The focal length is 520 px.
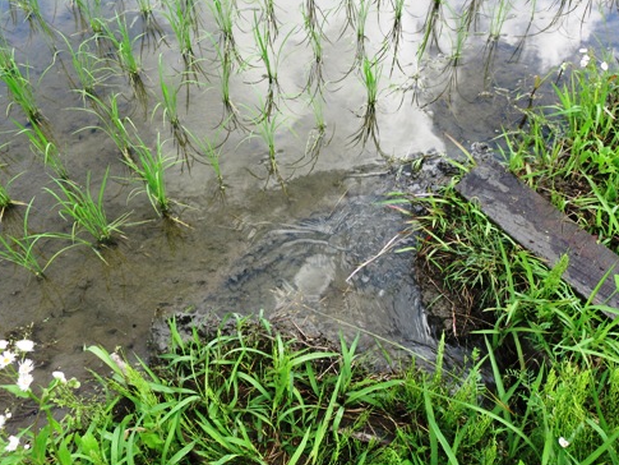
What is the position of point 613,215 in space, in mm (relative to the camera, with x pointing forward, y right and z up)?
(2263, 1331, 77)

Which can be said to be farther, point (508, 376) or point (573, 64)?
point (573, 64)

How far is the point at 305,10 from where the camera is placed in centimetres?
365

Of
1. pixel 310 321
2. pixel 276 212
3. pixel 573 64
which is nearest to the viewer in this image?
pixel 310 321

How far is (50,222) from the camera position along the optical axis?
108 inches

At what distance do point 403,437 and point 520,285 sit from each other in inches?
35.4

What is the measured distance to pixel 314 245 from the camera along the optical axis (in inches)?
103

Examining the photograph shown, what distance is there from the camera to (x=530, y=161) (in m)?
2.77

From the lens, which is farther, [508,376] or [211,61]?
[211,61]

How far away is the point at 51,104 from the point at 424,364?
2.68 meters

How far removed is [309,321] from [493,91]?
197 centimetres

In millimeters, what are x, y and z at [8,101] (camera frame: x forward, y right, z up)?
(3190, -1873, 814)

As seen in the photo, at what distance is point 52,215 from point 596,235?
8.82 feet

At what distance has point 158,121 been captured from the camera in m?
3.11

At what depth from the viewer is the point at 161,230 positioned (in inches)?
107

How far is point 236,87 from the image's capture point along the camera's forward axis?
3255 millimetres

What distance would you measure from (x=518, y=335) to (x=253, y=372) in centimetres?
109

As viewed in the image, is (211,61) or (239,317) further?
(211,61)

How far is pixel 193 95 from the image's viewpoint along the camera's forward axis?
3228 mm

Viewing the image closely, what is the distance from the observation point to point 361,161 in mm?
2972

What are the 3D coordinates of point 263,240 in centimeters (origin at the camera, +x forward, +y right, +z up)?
(266, -24, -4)

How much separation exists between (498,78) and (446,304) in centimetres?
174

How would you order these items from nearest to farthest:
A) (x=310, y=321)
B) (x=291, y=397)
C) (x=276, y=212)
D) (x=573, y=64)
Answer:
(x=291, y=397) → (x=310, y=321) → (x=276, y=212) → (x=573, y=64)
